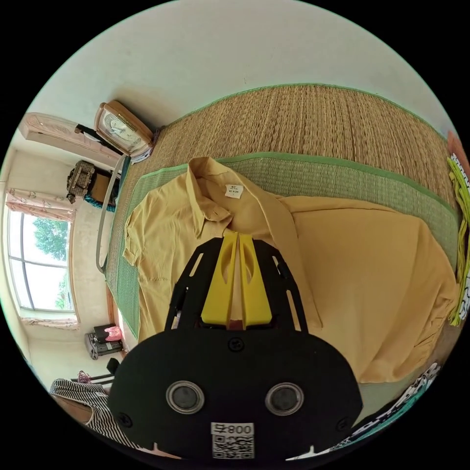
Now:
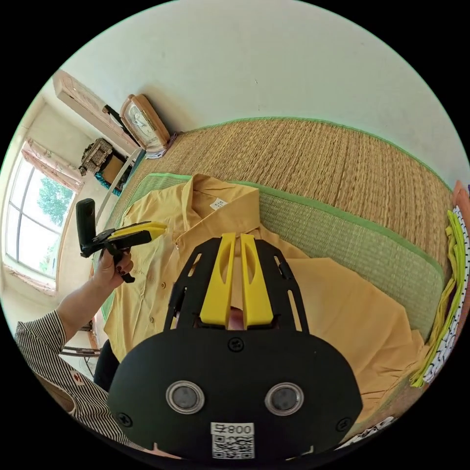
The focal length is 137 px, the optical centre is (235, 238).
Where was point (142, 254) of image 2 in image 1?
[158, 259]
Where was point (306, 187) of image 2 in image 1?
[322, 147]
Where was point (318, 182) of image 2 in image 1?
[333, 140]
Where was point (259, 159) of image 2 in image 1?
[264, 128]
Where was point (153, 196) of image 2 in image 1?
[154, 196]
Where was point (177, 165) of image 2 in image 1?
[170, 158]
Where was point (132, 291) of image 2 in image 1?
[158, 300]
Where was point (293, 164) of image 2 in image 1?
[301, 127]
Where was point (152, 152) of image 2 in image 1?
[137, 156]
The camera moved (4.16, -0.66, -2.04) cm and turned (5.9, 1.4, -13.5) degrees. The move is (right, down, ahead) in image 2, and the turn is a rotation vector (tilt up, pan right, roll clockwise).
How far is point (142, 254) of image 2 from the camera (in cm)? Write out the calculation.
Same point in image 1: (158, 259)
Lens distortion: too large to triangulate
Estimated depth ≈ 31.8 cm
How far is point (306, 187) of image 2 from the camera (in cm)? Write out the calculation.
Same point in image 1: (322, 147)
Lens distortion: too large to triangulate
Estimated depth ≈ 18.6 cm
